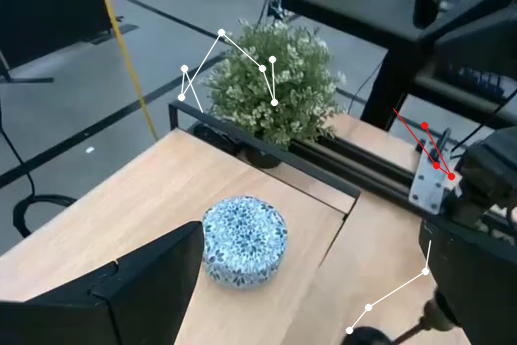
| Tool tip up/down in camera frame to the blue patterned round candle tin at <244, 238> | down |
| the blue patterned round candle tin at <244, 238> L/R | left |
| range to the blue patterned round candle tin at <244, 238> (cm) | 20.8 |
